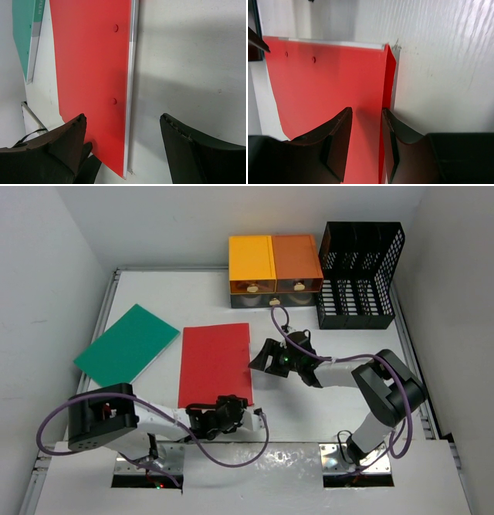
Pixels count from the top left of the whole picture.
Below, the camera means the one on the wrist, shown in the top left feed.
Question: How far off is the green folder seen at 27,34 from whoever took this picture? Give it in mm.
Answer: 390 mm

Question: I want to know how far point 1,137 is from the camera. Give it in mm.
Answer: 673 mm

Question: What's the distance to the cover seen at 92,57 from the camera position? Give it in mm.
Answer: 219 mm

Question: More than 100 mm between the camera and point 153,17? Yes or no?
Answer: yes

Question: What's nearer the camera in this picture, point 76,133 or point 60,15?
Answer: point 76,133

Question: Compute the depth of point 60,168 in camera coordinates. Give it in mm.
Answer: 88 mm

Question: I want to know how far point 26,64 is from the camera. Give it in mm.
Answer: 452 mm

